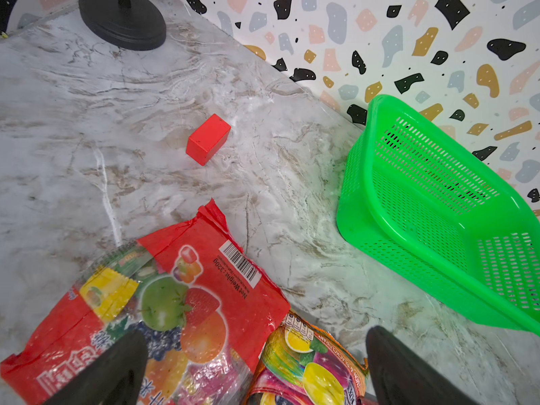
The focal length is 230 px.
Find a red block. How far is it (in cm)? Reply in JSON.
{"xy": [209, 138], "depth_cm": 27.6}
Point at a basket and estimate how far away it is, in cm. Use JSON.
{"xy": [431, 213], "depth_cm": 43.8}
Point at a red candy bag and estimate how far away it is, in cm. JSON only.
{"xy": [179, 286], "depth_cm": 17.6}
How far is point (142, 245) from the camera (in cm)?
17.9
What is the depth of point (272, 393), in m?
0.194
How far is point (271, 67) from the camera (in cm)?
43.9
